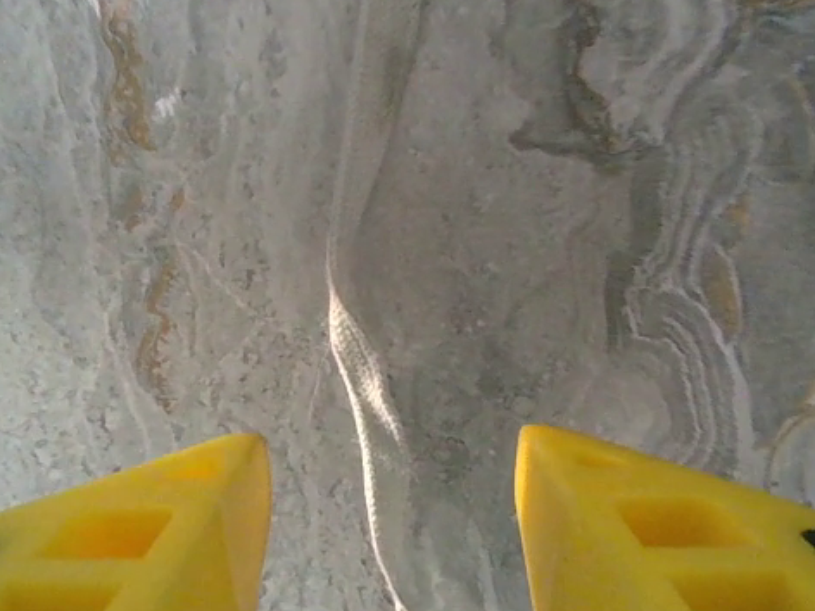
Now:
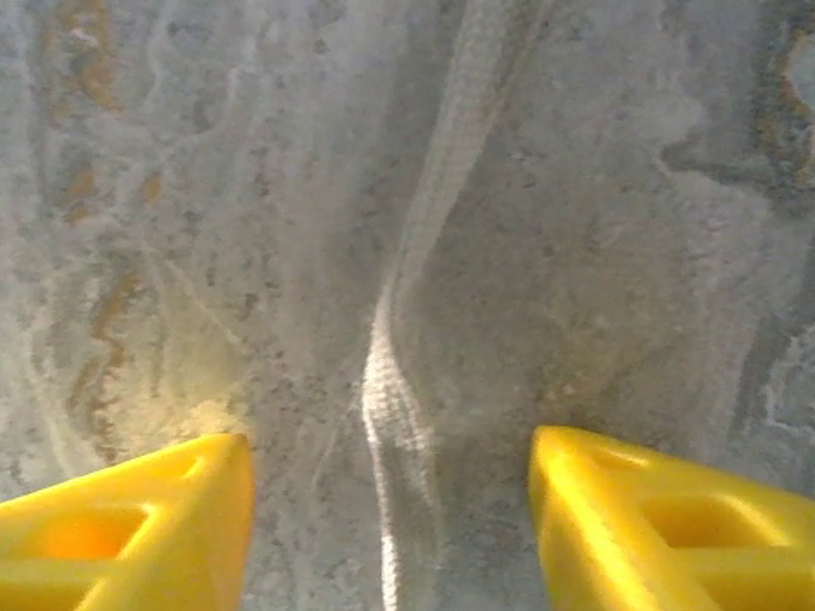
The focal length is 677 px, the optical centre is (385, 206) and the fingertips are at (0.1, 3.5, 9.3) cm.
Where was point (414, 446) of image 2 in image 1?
[375, 381]
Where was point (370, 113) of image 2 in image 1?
[312, 133]
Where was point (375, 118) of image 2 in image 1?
[316, 136]
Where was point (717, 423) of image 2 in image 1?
[596, 341]
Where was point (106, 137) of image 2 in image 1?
[147, 168]
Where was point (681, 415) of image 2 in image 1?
[567, 336]
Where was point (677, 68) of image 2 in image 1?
[507, 79]
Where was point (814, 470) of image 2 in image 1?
[679, 374]
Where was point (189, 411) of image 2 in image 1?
[216, 363]
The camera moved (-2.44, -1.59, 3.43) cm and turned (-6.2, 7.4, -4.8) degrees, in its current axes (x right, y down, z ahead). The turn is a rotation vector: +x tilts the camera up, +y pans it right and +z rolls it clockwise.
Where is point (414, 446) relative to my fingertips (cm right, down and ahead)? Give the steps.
Match in image 1: (375, 381)
Lens distortion: small
Without the rotation = (375, 381) rotated by (6.2, -7.4, 4.8) degrees = (277, 301)
Parallax in y = 301 − 446 = -145 px
Pixels from centre = 301 − 206 = 95 px
Depth = (focal length × move down − pixels from centre × move ahead) / parallax = (677 × (-1.59) − 95 × 3.43) / (-145) = (-1076.43 − 325.85) / (-145) = -1402.28 / (-145) = 9.7 cm
Right of the camera = (x − centre x) × depth / focal length = (414 − 385) × 9.7 / 677 = 0.4 cm
Down from the camera = (y − centre y) × depth / focal length = (446 − 206) × 9.7 / 677 = 3.4 cm
From the fingertips = (right, down, depth) − fingertips = (0.4, 3.4, 9.7) − (0.1, 3.5, 9.3) = (0.3, -0.1, 0.4) cm
Would the fingertips close on that exact spot? yes
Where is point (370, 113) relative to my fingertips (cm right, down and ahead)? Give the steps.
Match in image 1: (312, 133)
Lens distortion: small
Without the rotation = (312, 133) rotated by (6.2, -7.4, 4.8) degrees = (229, 45)
Parallax in x = 229 − 370 = -141 px
Pixels from centre = 229 − 385 = -156 px
Depth = (focal length × move right − pixels from centre × move ahead) / parallax = (677 × (-2.44) − (-156) × 3.43) / (-141) = (-1651.88 − (-535.08)) / (-141) = -1116.8 / (-141) = 7.9 cm
Right of the camera = (x − centre x) × depth / focal length = (370 − 385) × 7.9 / 677 = -0.2 cm
Down from the camera = (y − centre y) × depth / focal length = (113 − 206) × 7.9 / 677 = -1.1 cm
From the fingertips = (right, down, depth) − fingertips = (-0.2, -1.1, 7.9) − (0.1, 3.5, 9.3) = (-0.3, -4.6, -1.4) cm
Would the fingertips close on that exact spot? no
